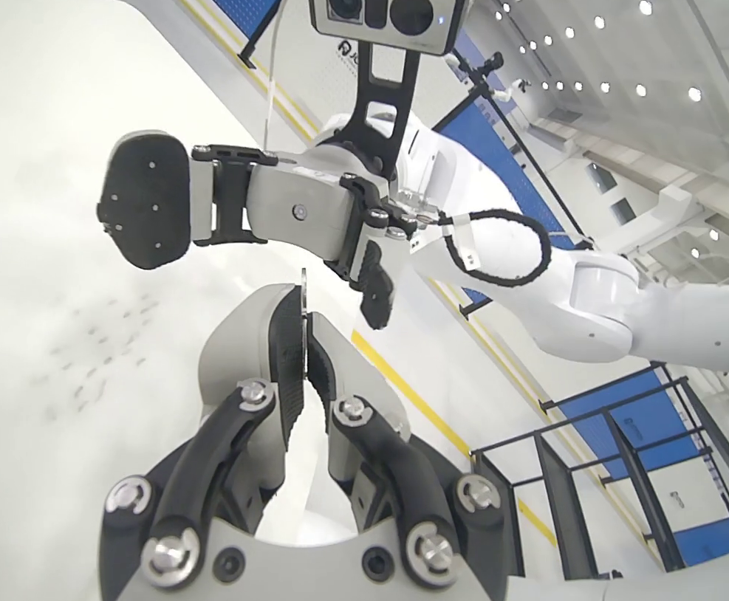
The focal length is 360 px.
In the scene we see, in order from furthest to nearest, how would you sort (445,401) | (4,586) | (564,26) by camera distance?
1. (564,26)
2. (445,401)
3. (4,586)

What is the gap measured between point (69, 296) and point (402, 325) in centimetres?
244.4

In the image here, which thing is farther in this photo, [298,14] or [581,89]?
[581,89]

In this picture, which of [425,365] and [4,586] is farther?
[425,365]

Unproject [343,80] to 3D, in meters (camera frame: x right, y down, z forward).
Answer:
(-0.162, -1.720, 2.819)

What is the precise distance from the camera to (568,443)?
14.281 ft

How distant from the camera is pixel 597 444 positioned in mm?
4620

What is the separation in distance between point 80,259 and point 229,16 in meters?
3.37

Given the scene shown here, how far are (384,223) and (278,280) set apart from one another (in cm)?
30.3

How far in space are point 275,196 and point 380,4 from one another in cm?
9.0

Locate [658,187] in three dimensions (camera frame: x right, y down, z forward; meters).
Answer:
(4.054, -1.552, 5.281)

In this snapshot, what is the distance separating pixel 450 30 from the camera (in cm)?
15.1

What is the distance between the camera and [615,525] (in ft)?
14.57

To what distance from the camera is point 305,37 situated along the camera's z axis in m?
2.69

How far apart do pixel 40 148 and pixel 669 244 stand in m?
6.66

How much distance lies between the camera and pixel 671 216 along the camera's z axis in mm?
4924

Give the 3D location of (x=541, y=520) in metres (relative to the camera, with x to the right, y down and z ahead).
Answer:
(1.463, 1.804, 2.934)

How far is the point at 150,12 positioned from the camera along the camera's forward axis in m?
2.01

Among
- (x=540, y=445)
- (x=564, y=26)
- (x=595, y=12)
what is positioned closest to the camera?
(x=540, y=445)

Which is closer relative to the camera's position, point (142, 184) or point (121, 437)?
point (142, 184)

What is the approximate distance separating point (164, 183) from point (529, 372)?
4.58m

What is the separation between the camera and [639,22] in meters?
4.49

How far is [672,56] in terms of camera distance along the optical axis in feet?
14.42
